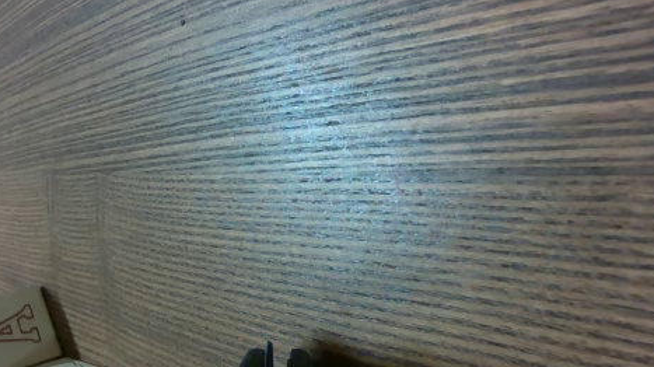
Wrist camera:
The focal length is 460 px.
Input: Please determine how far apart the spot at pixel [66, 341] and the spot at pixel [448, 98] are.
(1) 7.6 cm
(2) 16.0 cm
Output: 2
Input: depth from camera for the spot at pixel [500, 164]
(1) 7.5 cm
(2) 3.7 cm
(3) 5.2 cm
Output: 1
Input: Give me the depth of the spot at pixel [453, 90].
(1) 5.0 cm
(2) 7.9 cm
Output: 2
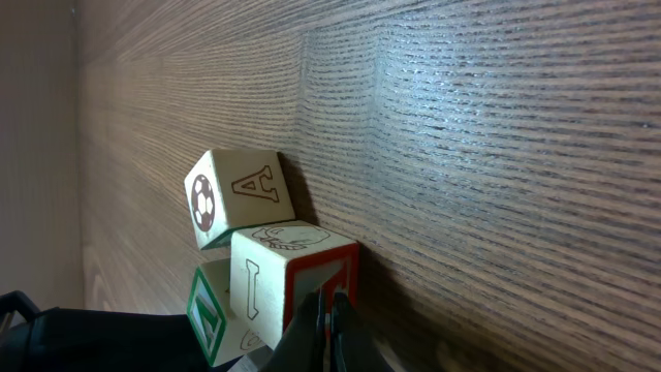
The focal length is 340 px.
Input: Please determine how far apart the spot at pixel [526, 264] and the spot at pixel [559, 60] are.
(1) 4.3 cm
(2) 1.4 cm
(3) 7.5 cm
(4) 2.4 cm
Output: 1
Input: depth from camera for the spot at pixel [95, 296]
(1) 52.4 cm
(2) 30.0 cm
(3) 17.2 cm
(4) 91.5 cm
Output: 1
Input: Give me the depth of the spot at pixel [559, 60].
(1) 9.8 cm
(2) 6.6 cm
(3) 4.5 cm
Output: 2
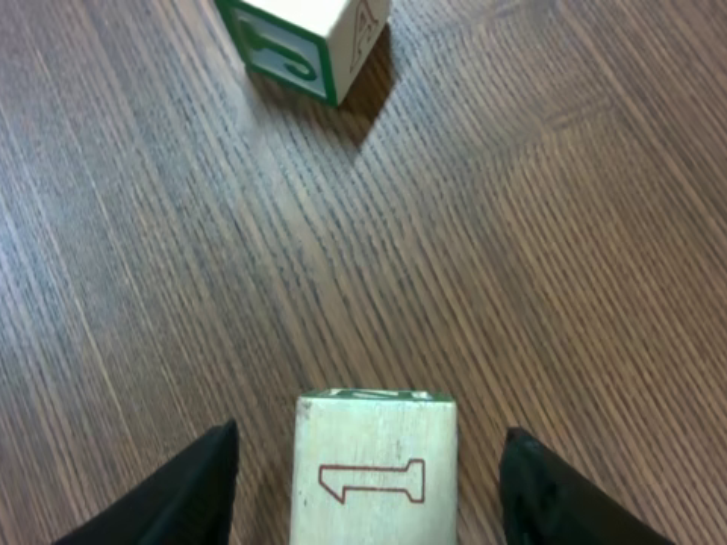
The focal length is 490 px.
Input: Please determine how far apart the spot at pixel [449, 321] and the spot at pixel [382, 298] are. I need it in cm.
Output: 1.7 cm.
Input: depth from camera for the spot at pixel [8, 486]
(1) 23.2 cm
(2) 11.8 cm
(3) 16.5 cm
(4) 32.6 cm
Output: 2
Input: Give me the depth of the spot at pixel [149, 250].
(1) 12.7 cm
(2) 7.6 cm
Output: 1
